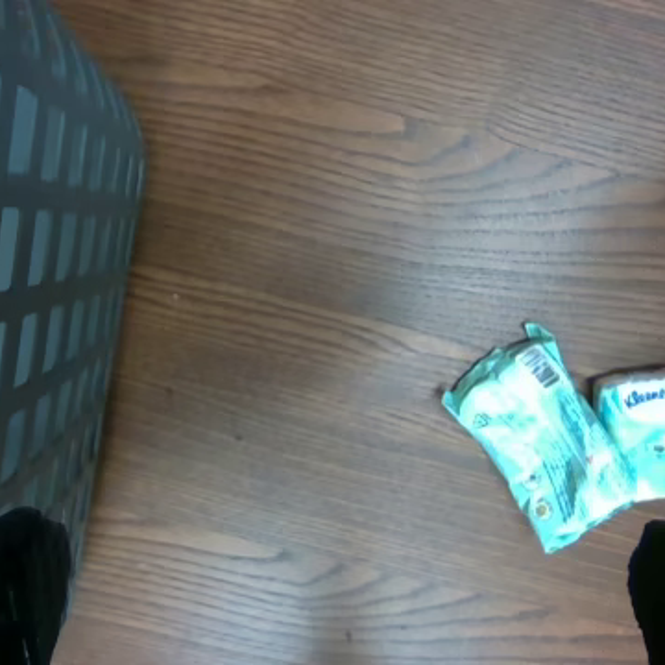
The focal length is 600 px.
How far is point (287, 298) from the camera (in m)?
0.373
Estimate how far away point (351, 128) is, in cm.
35.9
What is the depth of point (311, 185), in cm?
36.4
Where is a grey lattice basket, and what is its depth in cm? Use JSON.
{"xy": [2, 191], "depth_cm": 17.3}
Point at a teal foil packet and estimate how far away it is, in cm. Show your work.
Location: (516, 403)
Edge pixels: (487, 355), (602, 520)
Apparent span = sqrt((602 - 487)**2 + (520 - 355)**2) = 201 px
Real span ~ 11.7 cm
Distance = focal length * real span / apparent span = 600 * 11.7 / 201 = 34.9 cm
